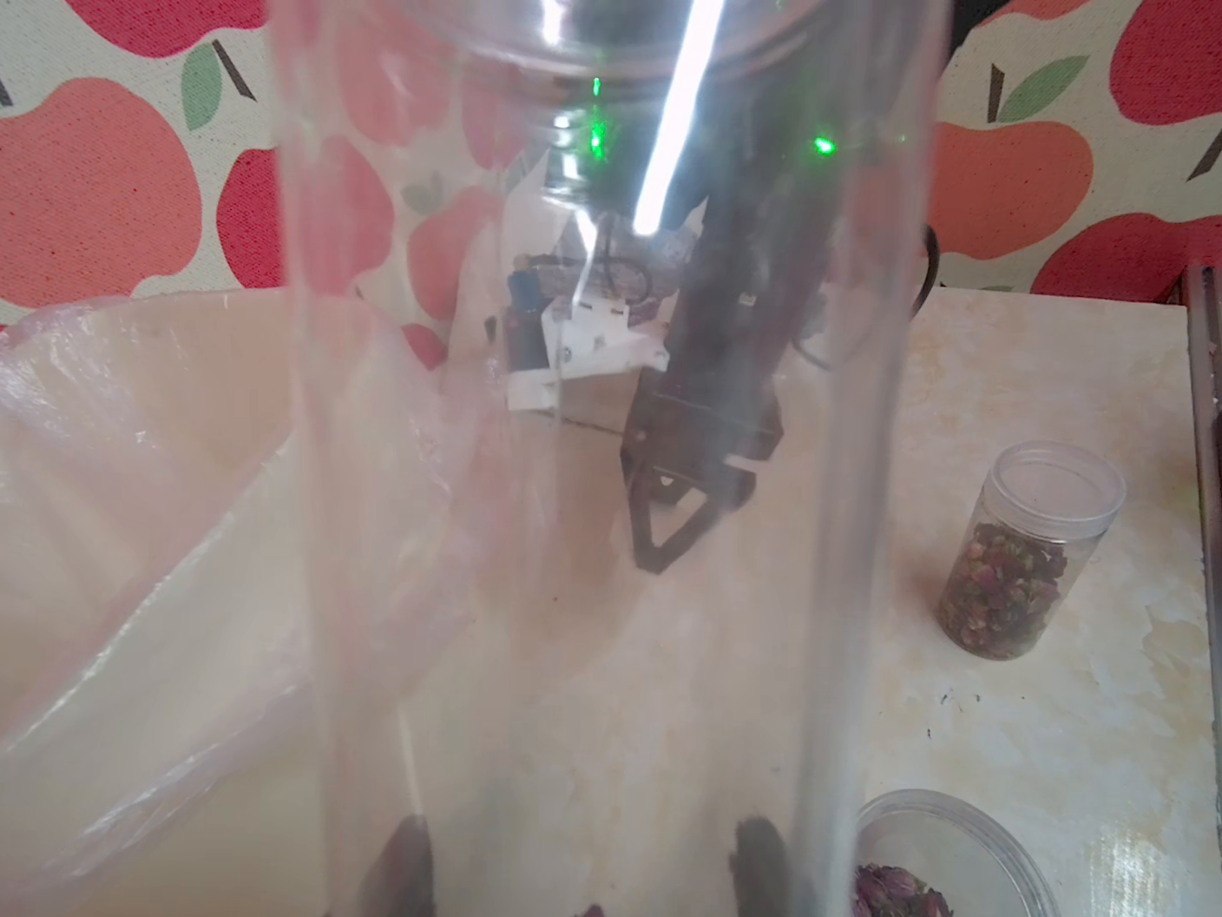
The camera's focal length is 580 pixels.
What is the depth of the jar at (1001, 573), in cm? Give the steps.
Actual size ≈ 12.5 cm
Edges: (957, 643), (1081, 448)
Size in the image = sqrt((1081 - 957)^2 + (643 - 448)^2) = 231 px
Depth = focal length * actual size / size in the image = 580 * 12.5 / 231 = 31.4 cm
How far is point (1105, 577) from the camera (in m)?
0.375
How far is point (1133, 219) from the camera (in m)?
0.553
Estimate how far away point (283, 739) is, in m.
0.158
